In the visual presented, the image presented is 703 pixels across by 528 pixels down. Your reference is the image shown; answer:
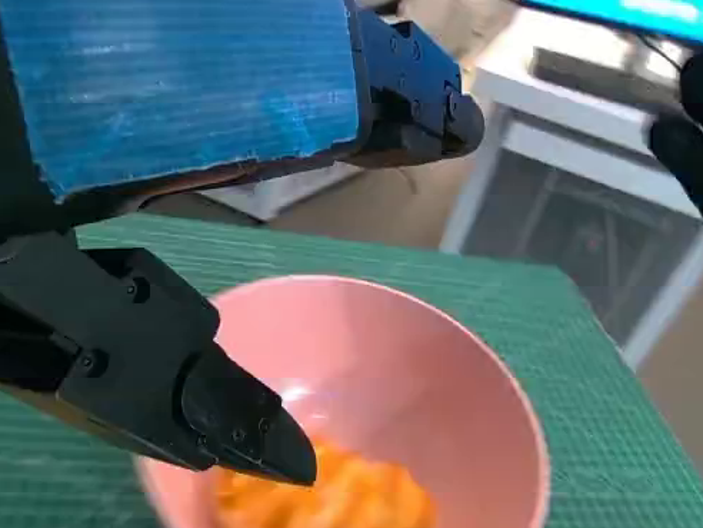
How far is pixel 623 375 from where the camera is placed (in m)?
0.485

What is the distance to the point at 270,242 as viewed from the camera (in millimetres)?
528

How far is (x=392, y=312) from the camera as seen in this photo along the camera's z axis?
36.2 centimetres

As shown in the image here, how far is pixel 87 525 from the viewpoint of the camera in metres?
0.292

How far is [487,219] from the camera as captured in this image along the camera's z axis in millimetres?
1318

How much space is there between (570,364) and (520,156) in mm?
813

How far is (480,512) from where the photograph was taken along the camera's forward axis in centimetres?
28.5

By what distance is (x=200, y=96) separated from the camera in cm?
6.0

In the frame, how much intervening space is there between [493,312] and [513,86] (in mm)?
648

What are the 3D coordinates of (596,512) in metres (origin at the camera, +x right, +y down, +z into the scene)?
(0.160, 0.162, 0.366)

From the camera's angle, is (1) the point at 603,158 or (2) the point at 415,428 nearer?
(2) the point at 415,428

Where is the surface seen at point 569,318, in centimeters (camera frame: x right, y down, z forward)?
(20.8, 5.2, 53.4)

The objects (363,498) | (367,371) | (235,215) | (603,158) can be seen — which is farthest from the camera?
(235,215)

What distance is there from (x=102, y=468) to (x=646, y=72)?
125.5 cm

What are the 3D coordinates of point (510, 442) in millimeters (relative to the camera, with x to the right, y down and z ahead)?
(85, 95, 299)

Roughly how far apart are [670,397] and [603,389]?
1238 millimetres

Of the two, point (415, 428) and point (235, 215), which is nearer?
point (415, 428)

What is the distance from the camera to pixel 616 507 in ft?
1.221

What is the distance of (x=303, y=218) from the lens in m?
1.739

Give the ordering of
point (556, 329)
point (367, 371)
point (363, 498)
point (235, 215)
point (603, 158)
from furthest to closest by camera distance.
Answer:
point (235, 215)
point (603, 158)
point (556, 329)
point (367, 371)
point (363, 498)

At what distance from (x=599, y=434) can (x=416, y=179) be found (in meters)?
1.768

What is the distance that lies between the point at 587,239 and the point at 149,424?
1.327 m
